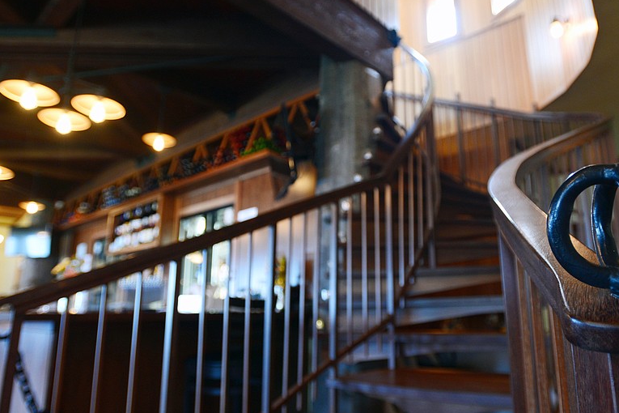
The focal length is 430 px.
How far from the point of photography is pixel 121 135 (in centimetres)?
714

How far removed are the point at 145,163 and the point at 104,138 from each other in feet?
2.61

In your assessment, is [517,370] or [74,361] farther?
[74,361]

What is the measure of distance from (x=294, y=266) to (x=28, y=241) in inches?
359

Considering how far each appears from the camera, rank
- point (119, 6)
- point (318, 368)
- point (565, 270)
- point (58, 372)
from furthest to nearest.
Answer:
1. point (119, 6)
2. point (318, 368)
3. point (58, 372)
4. point (565, 270)

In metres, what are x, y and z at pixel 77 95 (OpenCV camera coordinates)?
(-2.06, -1.01, 4.21)

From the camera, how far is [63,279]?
1517mm

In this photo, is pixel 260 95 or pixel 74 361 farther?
pixel 260 95

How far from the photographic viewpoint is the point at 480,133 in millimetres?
6633

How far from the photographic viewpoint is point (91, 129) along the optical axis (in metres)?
6.99

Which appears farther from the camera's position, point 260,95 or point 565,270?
point 260,95

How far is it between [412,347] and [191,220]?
4.63m

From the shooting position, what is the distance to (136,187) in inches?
312

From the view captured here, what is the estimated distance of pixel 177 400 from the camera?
2.85 m

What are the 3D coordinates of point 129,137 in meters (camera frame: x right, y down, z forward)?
(-2.74, -1.08, 7.12)

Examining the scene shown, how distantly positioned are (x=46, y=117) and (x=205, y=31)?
168 centimetres

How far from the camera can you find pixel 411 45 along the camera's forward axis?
8275 mm

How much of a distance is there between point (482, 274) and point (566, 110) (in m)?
4.11

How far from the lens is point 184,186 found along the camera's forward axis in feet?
20.6

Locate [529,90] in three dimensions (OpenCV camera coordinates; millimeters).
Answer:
(3664, -1931, 6645)

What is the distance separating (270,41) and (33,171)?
293 inches

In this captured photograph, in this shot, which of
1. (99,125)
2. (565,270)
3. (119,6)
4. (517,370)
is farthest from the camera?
(99,125)

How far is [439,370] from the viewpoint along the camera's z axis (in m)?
2.30
